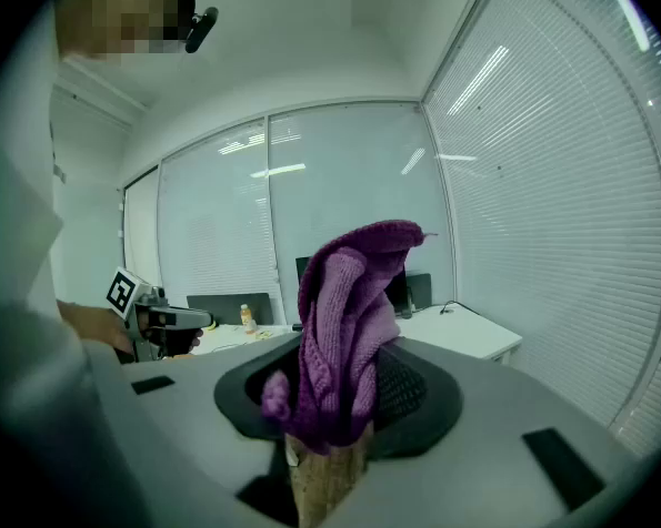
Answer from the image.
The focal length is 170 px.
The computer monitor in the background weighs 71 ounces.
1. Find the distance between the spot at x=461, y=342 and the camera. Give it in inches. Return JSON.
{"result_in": 24.8}
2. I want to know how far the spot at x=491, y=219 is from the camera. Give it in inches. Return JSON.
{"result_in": 26.3}
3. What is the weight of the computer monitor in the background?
It weighs 71 ounces.
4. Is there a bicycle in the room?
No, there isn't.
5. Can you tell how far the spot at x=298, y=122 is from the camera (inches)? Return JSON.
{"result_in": 41.9}
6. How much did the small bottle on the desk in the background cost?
The photo can't show what the bottle cost.
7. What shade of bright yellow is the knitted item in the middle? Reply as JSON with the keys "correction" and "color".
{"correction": "The knitted item is not yellow", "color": "purple"}
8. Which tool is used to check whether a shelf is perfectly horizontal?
A spirit level
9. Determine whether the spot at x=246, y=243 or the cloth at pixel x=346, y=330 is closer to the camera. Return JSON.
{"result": "cloth at pixel x=346, y=330"}
